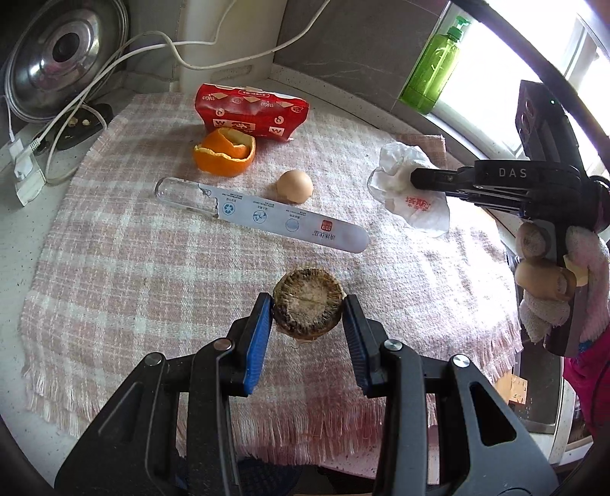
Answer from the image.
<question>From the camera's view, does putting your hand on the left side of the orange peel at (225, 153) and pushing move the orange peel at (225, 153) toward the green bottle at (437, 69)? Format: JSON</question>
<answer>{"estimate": "yes"}</answer>
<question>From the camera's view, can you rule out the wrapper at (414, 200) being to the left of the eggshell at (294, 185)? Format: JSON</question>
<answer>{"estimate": "yes"}</answer>
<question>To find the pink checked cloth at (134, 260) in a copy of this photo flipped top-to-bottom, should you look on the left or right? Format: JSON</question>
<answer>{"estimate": "left"}</answer>
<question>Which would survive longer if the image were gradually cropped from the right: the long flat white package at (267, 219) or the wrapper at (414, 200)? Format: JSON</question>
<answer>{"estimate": "the long flat white package"}</answer>
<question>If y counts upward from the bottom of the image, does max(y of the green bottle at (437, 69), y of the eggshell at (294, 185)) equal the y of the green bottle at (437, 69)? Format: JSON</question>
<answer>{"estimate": "yes"}</answer>
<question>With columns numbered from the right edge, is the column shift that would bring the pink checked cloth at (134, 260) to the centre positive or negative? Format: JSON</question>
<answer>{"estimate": "negative"}</answer>
